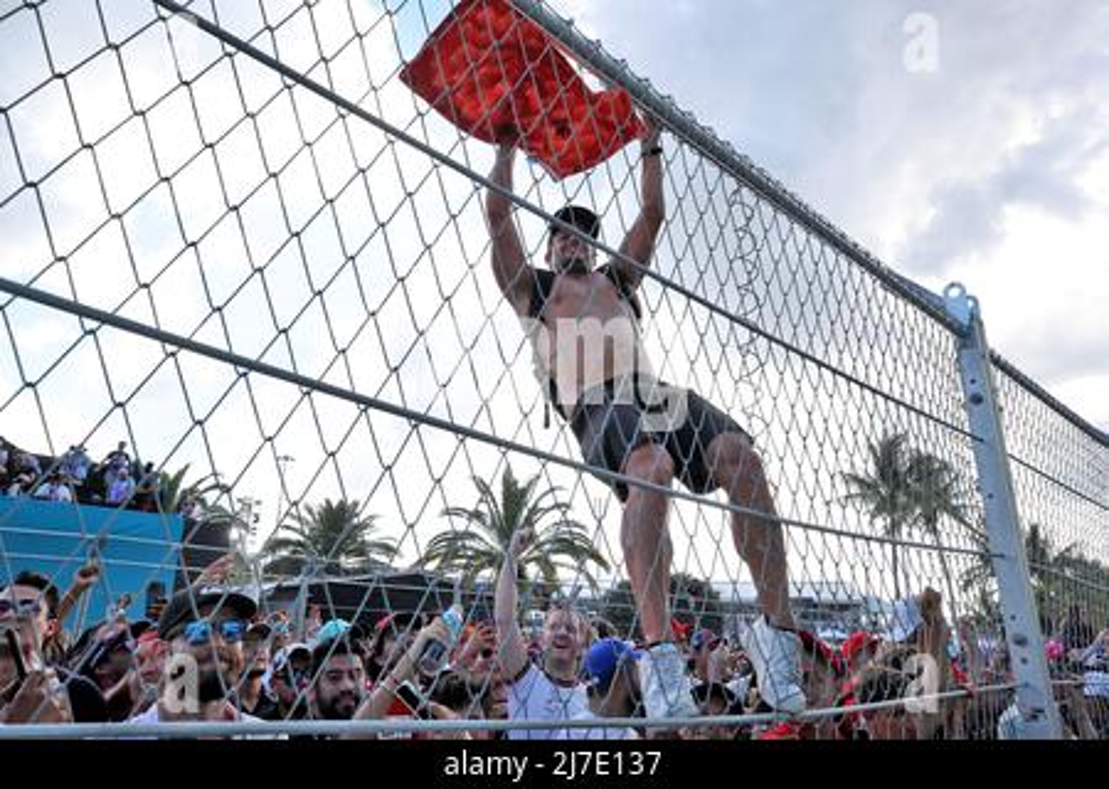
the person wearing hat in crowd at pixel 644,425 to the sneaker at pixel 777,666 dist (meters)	0.79
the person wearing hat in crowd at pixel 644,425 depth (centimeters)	426
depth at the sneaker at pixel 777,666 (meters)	4.29
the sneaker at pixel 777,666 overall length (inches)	12
